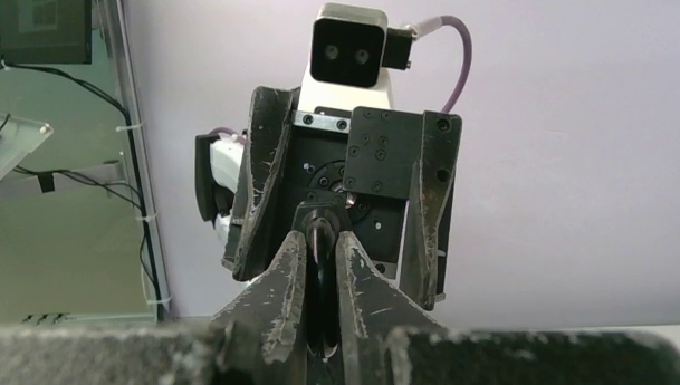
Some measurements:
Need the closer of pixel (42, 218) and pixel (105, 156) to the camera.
pixel (105, 156)

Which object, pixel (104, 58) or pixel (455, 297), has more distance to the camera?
pixel (455, 297)

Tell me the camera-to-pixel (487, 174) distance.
825 mm

